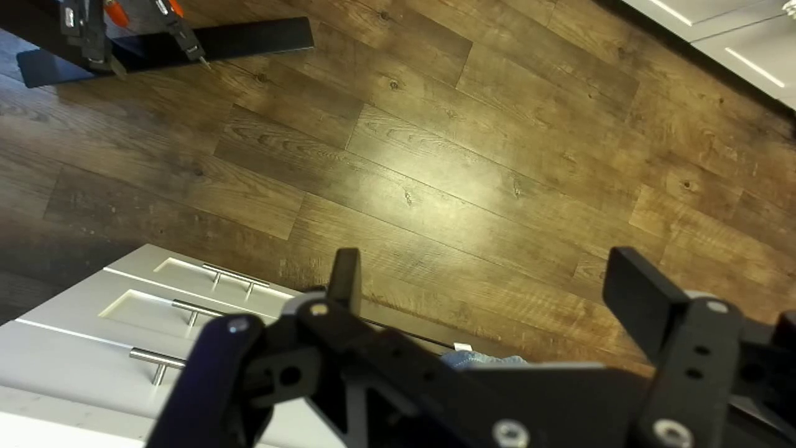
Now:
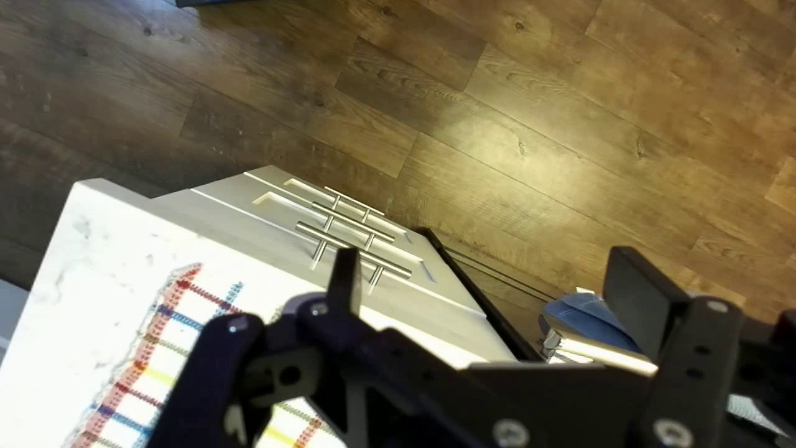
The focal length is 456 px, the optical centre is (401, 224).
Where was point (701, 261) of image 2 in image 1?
[583, 285]
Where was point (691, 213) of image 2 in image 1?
[569, 243]
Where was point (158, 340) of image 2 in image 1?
out of view
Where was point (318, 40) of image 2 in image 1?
[191, 110]
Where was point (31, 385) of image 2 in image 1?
out of view
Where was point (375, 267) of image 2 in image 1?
hidden
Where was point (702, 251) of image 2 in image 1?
[582, 277]
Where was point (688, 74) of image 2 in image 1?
[551, 120]
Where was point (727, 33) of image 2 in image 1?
[579, 82]
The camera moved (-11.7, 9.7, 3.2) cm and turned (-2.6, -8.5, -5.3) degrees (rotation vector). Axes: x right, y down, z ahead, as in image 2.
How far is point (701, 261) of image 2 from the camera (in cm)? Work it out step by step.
In image 1: (583, 285)
Lens distortion: small
Corrected for the turn = (583, 285) rotated by (2.6, 8.5, 5.3) degrees = (659, 289)
Parallax in x = 659 - 701 = -42 px
Pixels from centre = 659 - 401 = 258 px
Depth = (focal length * move right - pixels from centre * move ahead) / parallax = (456 * (-11.7) - 258 * 3.2) / (-42) = (-5335.2 - 825.6) / (-42) = -6160.8 / (-42) = 146.7 cm
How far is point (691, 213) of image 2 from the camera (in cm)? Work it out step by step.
In image 1: (569, 243)
Lens distortion: small
Corrected for the turn = (569, 243) rotated by (2.6, 8.5, 5.3) degrees = (649, 243)
Parallax in x = 649 - 691 = -42 px
Pixels from centre = 649 - 401 = 248 px
Depth = (focal length * move right - pixels from centre * move ahead) / parallax = (456 * (-11.7) - 248 * 3.2) / (-42) = (-5335.2 - 793.6) / (-42) = -6128.8 / (-42) = 145.9 cm
